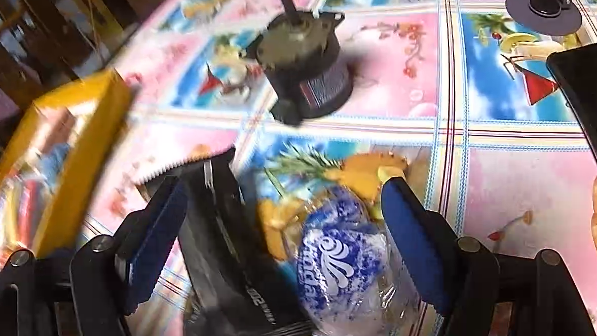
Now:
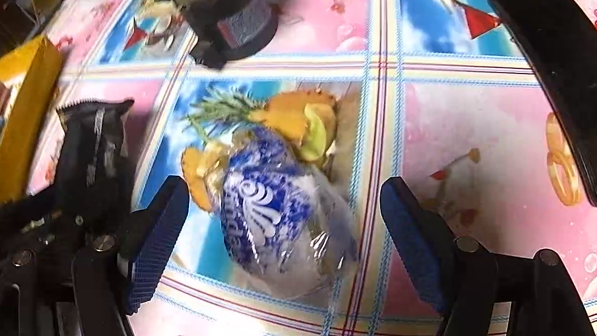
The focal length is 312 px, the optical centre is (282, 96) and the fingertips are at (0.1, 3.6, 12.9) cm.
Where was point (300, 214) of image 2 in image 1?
[371, 268]
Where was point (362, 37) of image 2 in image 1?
[432, 103]
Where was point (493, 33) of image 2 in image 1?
[550, 99]
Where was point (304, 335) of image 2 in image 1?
out of view
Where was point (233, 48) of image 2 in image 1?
[312, 109]
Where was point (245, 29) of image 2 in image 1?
[325, 90]
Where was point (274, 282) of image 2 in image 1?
[342, 328]
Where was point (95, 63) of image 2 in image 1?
[167, 105]
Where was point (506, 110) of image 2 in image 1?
[558, 175]
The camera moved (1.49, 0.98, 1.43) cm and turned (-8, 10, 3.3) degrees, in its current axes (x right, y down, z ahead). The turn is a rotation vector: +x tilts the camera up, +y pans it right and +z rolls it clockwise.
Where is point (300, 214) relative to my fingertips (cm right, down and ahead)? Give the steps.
In image 1: (371, 268)
Lens distortion: too large to triangulate
Depth ≈ 11.0 cm
Right of the camera ≈ 0.6 cm
Down from the camera ≈ 4.4 cm
From the fingertips = (right, down, depth) - fingertips = (0.6, 4.4, 11.0) - (0.1, 3.6, 12.9) = (0.5, 0.8, -1.9) cm
Is that point where the fingertips would close? yes
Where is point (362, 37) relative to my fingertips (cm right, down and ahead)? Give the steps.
In image 1: (432, 103)
Lens distortion: too large to triangulate
Depth ≈ 19.7 cm
Right of the camera ≈ 5.2 cm
Down from the camera ≈ -3.9 cm
From the fingertips = (right, down, depth) - fingertips = (5.2, -3.9, 19.7) - (0.1, 3.6, 12.9) = (5.1, -7.5, 6.8) cm
Is that point where the fingertips would close? no
